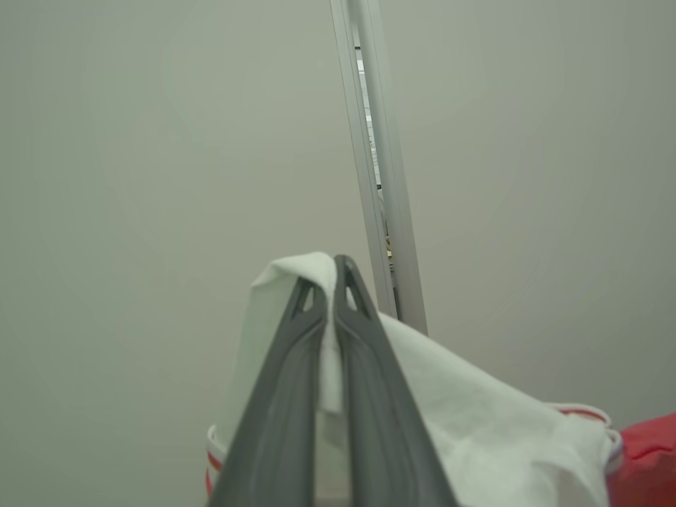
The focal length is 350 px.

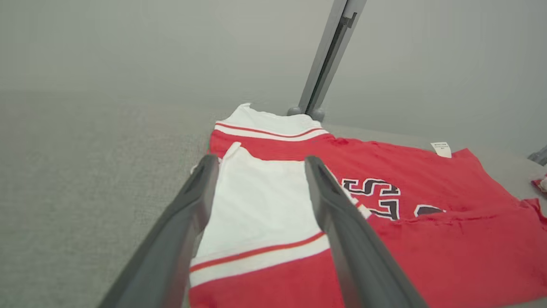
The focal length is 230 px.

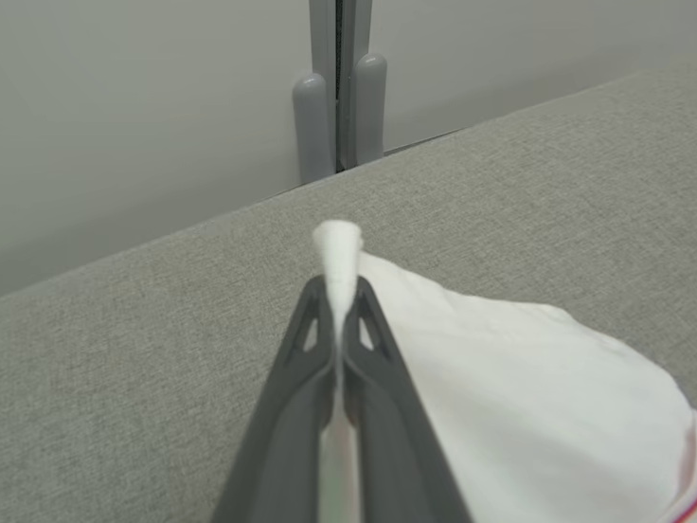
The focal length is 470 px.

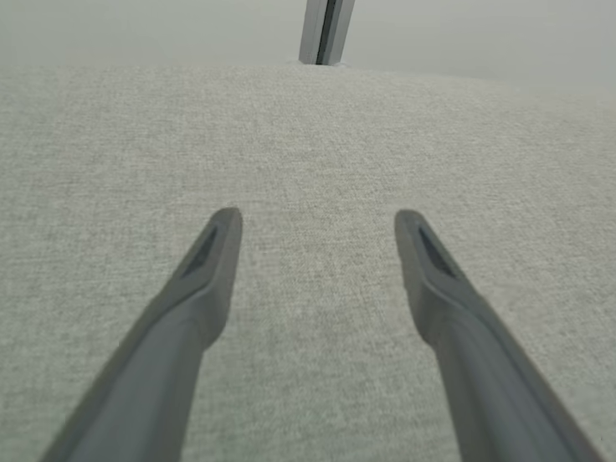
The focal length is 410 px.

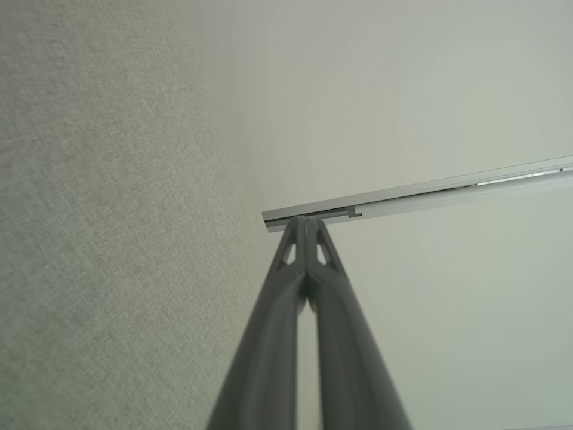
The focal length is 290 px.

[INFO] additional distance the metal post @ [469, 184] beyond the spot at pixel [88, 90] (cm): 46
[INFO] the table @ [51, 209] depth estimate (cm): 15
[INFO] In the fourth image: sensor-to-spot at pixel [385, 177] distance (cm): 20
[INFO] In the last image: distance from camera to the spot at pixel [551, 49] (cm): 49
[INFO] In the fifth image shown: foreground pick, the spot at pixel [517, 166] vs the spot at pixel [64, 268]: spot at pixel [64, 268]
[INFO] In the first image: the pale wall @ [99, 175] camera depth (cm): 40
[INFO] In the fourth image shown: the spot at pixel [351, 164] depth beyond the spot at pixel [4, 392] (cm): 9
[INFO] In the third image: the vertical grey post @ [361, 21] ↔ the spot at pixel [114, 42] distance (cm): 23
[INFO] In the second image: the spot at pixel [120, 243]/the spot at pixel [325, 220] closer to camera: spot at pixel [325, 220]
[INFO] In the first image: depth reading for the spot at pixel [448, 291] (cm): 47
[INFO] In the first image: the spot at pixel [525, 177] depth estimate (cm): 48
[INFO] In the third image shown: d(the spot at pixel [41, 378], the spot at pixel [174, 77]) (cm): 31
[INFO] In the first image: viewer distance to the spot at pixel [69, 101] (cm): 38
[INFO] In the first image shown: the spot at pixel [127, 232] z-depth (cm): 40
